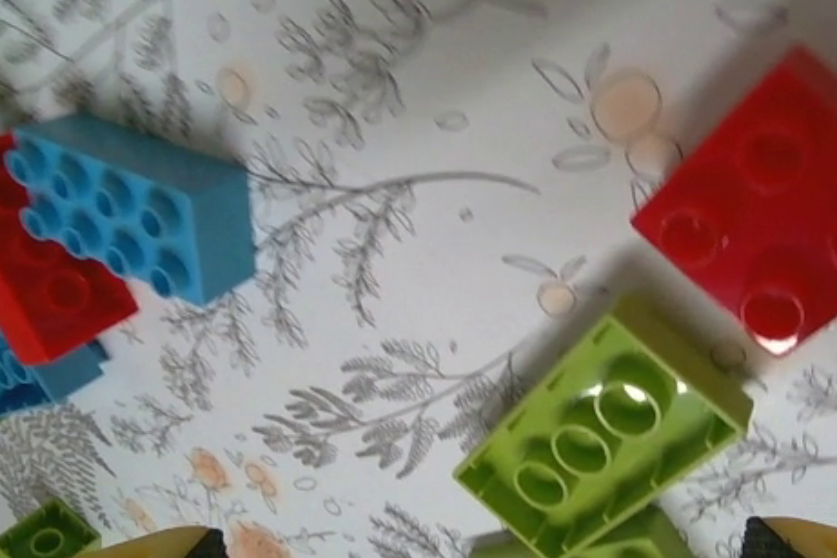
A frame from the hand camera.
- If the camera were pointing due south, would the red lego near (805, 204) be east or west of the lime green lego near (636, 408)?
Options: east | west
- west
- Which sideways direction, left or right, would bring the gripper nearer to the blue brick near (138, 204) as the camera sees it?
Options: right | left
- left
- Assuming identical actual sizes, which would cover more pixels: the red lego near (805, 204) or the blue brick near (138, 204)?
Options: the red lego | the blue brick
- the red lego
- If rows were numbered upward starting from the bottom edge, which of the blue brick near (138, 204) or the lime green lego near (636, 408) would be in a lower-numbered row?
Options: the blue brick | the lime green lego
- the lime green lego
- Mirror the photo across its vertical centre line. From the blue brick near (138, 204), which way is the red lego near (805, 204) now, right or left?
Options: right | left
- left
